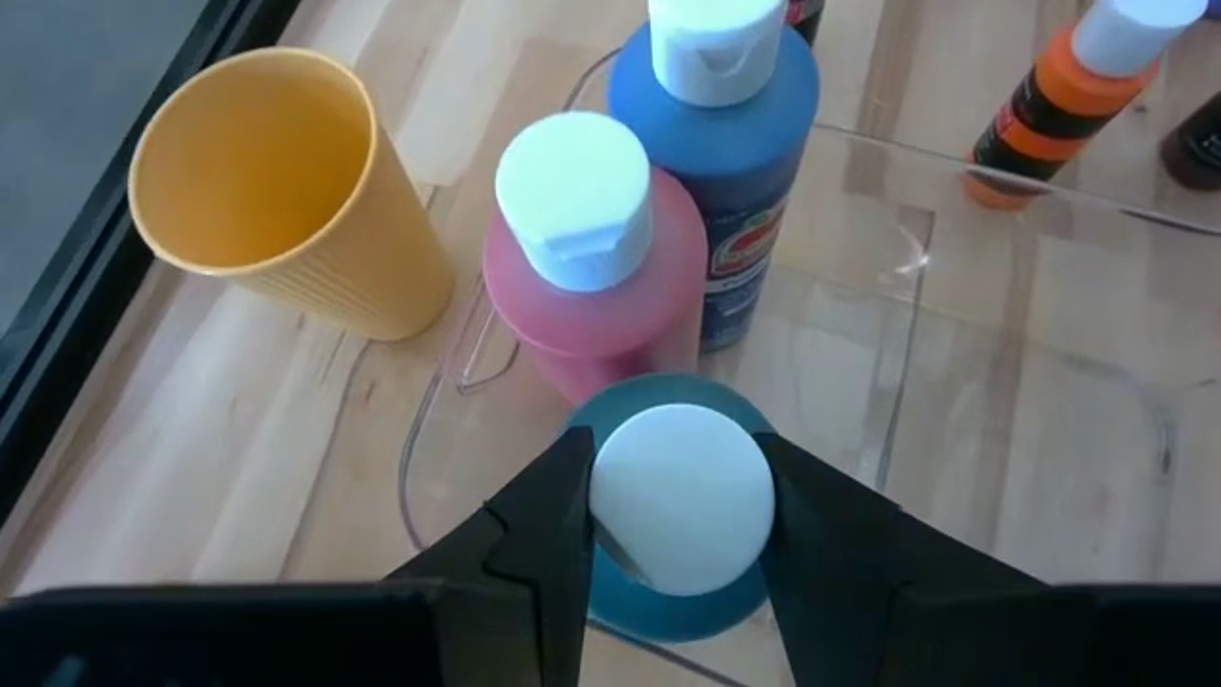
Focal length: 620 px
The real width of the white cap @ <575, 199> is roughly 26 millimeters.
